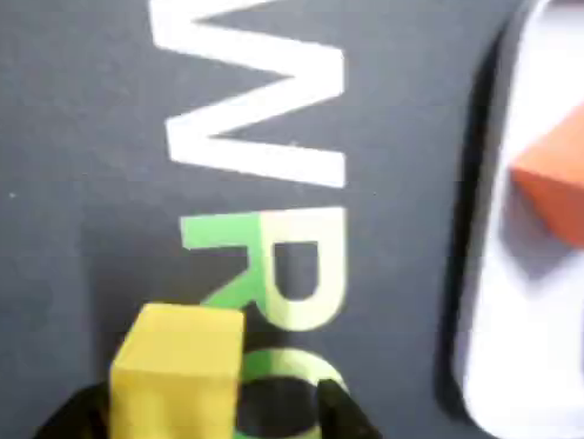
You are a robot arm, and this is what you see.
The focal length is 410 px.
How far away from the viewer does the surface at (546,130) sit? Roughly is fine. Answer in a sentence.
In camera coordinates, the surface at (546,130) has a depth of 9 cm.
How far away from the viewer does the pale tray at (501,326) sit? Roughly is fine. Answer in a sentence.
In camera coordinates, the pale tray at (501,326) has a depth of 10 cm.
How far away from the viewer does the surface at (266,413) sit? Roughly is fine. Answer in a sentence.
In camera coordinates, the surface at (266,413) has a depth of 11 cm.
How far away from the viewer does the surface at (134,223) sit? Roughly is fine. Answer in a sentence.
In camera coordinates, the surface at (134,223) has a depth of 9 cm.
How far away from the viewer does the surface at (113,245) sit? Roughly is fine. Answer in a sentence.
In camera coordinates, the surface at (113,245) has a depth of 9 cm.
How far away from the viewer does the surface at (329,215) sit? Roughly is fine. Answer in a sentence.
In camera coordinates, the surface at (329,215) has a depth of 10 cm.
